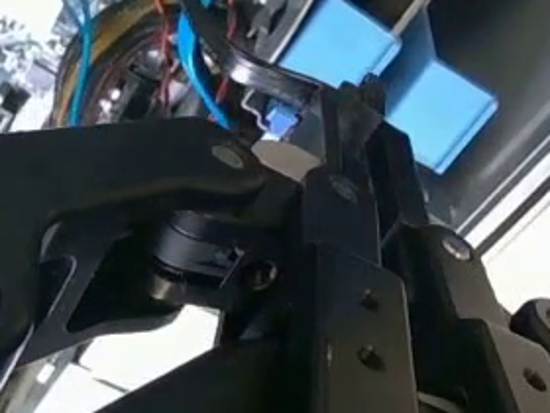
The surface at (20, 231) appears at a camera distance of 82 millimeters.
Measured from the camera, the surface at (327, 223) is 108 millimeters away.
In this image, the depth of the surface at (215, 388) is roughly 82 millimeters.
